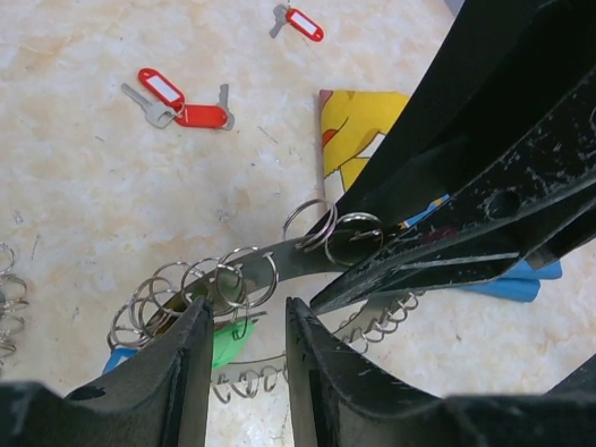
**In a nearest-first ordering of the green tag at [230, 343] and the bare silver key at [159, 115] by distance from the camera, would placing the bare silver key at [159, 115] second be correct or wrong?**
correct

**Viewed upside down, would the green tag at [230, 343] look higher in the photo than the bare silver key at [159, 115]?**
yes

**Which sideways error, left or right from the camera's view, does the bare silver key at [159, 115] have when the gripper is the reference?**
left

